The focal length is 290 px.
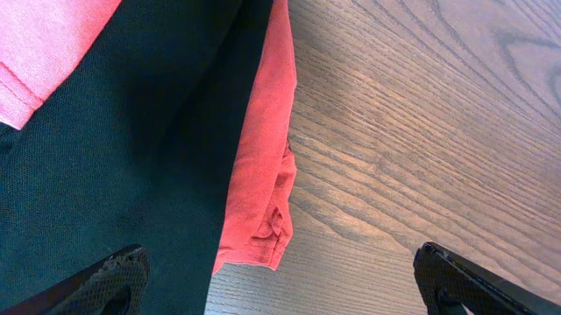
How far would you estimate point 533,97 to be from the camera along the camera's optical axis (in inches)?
12.83

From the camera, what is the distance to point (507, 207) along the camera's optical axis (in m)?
0.318

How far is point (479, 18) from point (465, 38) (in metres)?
0.029

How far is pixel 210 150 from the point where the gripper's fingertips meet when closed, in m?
0.112

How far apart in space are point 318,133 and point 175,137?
115 millimetres

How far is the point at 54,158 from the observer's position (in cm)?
15.1

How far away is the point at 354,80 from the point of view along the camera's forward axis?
0.811 feet

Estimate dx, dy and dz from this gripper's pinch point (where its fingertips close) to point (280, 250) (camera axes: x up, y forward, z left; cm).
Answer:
(-3.8, 12.4, 0.1)

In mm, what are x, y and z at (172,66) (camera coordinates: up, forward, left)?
(54, 167, 65)

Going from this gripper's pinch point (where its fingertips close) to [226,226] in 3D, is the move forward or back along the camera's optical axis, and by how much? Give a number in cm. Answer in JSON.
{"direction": "forward", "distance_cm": 10.5}

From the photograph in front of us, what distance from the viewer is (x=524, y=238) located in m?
0.329

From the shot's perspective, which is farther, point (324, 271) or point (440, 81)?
point (440, 81)

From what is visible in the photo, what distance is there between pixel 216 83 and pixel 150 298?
14.6 centimetres

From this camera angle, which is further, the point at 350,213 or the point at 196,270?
the point at 350,213

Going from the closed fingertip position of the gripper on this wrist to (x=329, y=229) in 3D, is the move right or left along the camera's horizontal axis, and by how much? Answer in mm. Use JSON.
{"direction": "right", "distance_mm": 41}

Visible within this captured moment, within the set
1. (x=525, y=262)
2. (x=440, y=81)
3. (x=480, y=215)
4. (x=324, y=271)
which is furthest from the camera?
(x=525, y=262)

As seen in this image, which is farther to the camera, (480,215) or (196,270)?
(480,215)

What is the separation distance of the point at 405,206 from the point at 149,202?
221 mm

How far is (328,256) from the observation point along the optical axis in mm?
245

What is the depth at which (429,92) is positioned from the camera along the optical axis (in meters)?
0.275

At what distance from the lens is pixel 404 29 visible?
263 mm

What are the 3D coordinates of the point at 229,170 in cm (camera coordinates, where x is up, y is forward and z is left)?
(-0.8, 19.7, 3.7)

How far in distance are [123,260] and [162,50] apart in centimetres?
12.4

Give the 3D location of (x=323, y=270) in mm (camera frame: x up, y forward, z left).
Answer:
(-97, 244, -35)

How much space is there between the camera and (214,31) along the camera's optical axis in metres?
0.176

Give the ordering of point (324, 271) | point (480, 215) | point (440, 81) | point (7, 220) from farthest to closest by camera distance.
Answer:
point (480, 215)
point (440, 81)
point (324, 271)
point (7, 220)

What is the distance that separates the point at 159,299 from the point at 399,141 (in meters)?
0.233
